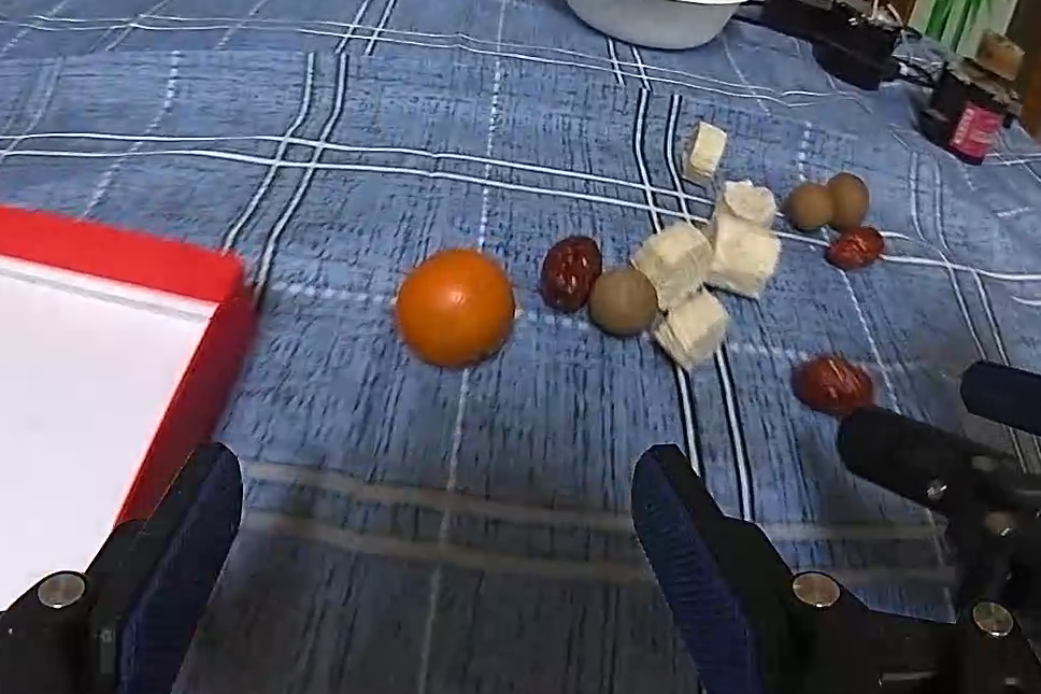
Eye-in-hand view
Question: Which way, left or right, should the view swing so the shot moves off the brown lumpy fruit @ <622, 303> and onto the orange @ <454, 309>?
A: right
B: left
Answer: B: left

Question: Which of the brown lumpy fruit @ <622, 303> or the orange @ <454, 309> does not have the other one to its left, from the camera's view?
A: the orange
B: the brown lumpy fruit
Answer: A: the orange

